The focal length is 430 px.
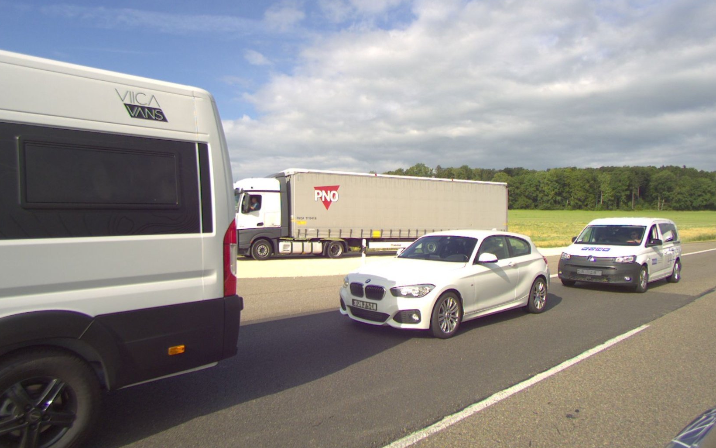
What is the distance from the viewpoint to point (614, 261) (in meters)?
10.2

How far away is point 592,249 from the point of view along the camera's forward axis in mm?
10729

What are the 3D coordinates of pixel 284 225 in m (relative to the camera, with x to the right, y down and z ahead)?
(-3.39, 0.08, 19.71)

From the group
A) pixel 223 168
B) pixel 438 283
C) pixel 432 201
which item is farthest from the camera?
pixel 432 201

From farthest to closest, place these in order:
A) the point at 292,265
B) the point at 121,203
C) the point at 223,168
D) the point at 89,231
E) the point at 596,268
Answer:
1. the point at 292,265
2. the point at 596,268
3. the point at 223,168
4. the point at 121,203
5. the point at 89,231

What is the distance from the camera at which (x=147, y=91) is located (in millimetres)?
3012

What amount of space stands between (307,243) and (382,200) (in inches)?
180

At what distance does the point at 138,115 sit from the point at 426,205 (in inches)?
833

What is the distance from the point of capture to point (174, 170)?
10.2 feet

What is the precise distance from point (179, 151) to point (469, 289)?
4.42 m

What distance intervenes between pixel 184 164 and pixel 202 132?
31 cm

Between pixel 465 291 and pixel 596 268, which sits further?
pixel 596 268

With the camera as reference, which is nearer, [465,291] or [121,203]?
[121,203]

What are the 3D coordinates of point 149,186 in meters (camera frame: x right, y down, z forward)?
(-1.49, -0.26, 3.02)

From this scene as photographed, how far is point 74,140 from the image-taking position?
258 cm

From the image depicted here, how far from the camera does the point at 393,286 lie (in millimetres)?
5754

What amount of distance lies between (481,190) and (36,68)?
2448 centimetres

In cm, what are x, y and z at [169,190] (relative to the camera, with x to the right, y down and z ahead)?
(-137, -23, 308)

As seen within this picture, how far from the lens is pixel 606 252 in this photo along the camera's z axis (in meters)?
10.4

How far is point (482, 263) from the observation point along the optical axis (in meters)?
6.52

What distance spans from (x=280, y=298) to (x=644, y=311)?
6635 mm

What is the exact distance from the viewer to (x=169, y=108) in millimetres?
3095

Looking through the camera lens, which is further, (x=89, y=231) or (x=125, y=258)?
(x=125, y=258)
